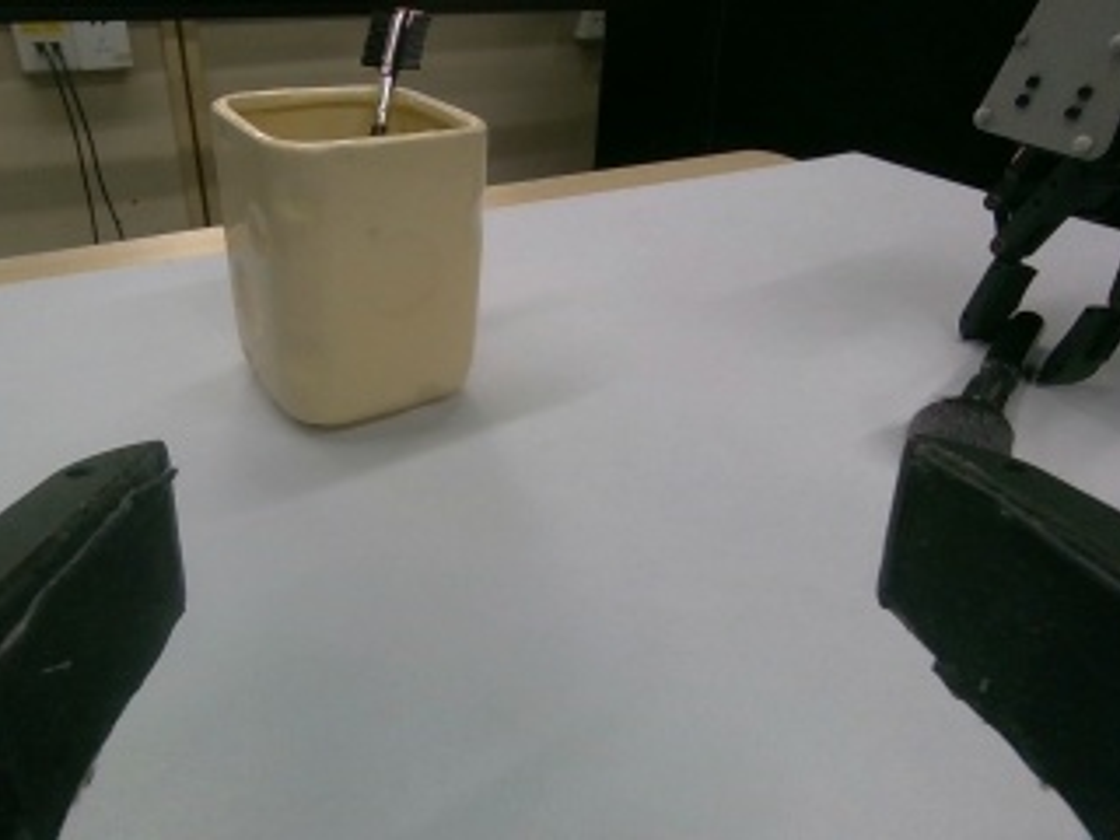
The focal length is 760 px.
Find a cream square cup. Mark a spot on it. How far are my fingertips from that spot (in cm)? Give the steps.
Where the fingertips would meet: pixel (521, 470), depth ≈ 11.4 cm
Cream square cup: pixel (348, 201), depth ≈ 24.0 cm
Forward = object depth − fingertip depth = 24.0 − 11.4 = 12.6 cm
Right of the fingertips ≈ -4.4 cm
Down from the fingertips ≈ -7.7 cm
Straight-line distance = √(forward² + right² + down²) = √(12.6² + (-4.4)² + (-7.7)²) = 15.4 cm
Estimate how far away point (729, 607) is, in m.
0.226
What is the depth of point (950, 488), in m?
0.077
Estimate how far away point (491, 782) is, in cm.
17.8
